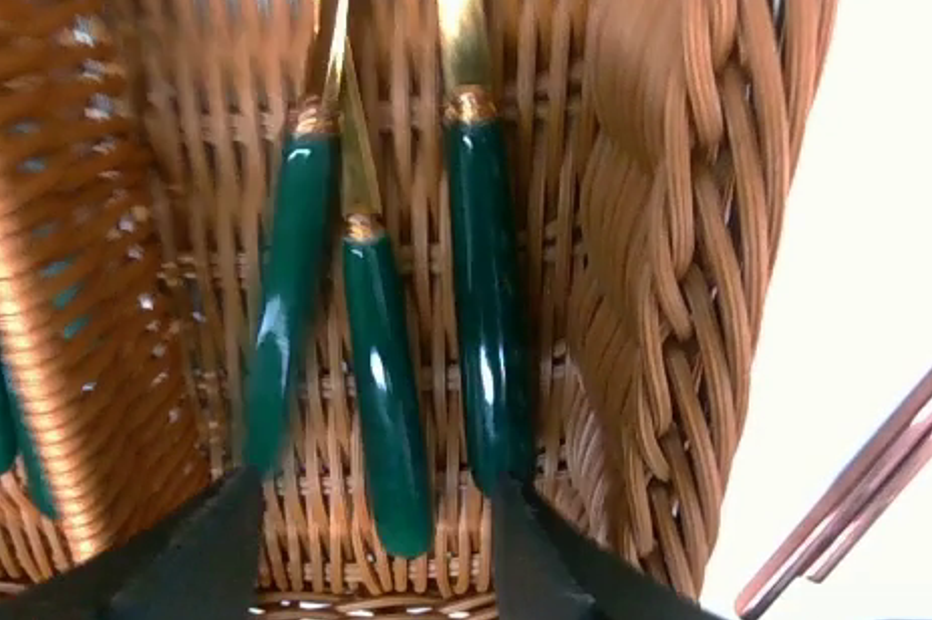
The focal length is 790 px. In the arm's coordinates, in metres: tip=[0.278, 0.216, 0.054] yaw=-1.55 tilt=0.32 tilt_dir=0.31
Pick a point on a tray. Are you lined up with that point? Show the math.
Tray: at (679, 290)
Spot straight below the gripper: (387, 421)
Gap right in the image ≈ 0.044 m
Gap up in the image ≈ 0.050 m
Image right, in the arm's axes = (cos(yaw), sin(yaw)) = (cos(-1.55), sin(-1.55)) = (0.021, -1.000)
Image up, in the arm's axes = (-sin(yaw), cos(yaw)) = (1.000, 0.021)
Move = gap right * image right + gap up * image up = 0.044 * (0.021, -1.000) + 0.050 * (1.000, 0.021) = (0.051, -0.043) m
Goal = tip + move = (0.278, 0.216) + (0.051, -0.043) = (0.329, 0.173) m
Distance to move = sqrt(0.051^2 + (-0.043)^2) = 0.067 m
Lined up (within 0.02 m)? 0.067 >= 0.02, so no
